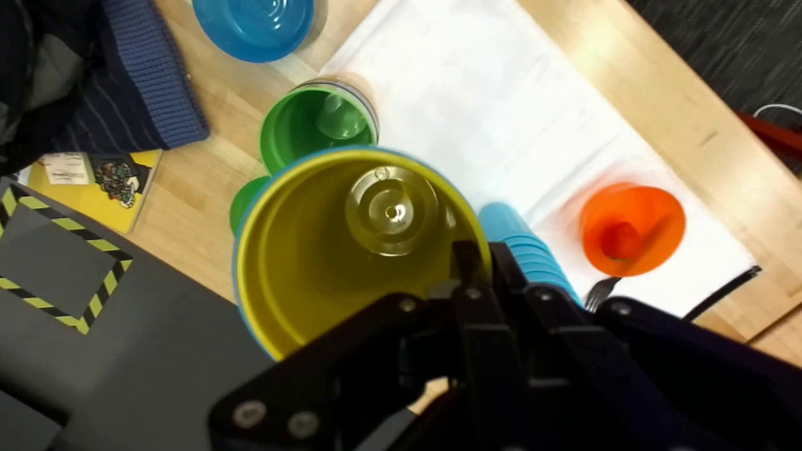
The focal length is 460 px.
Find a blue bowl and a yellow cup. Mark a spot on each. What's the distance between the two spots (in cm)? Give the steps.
Blue bowl: pixel (257, 29), depth ≈ 50.7 cm
Yellow cup: pixel (310, 276), depth ≈ 21.5 cm
Offset in the image plane ≈ 26.7 cm
Depth offset = 50.7 − 21.5 = 29.2 cm
Total distance = √(offset in the image plane² + depth offset²) = √(26.7² + 29.2²) = 39.6 cm
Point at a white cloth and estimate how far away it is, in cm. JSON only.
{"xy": [491, 110], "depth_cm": 53.8}
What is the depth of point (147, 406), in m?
2.151
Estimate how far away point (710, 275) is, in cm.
62.4
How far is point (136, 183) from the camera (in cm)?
57.9
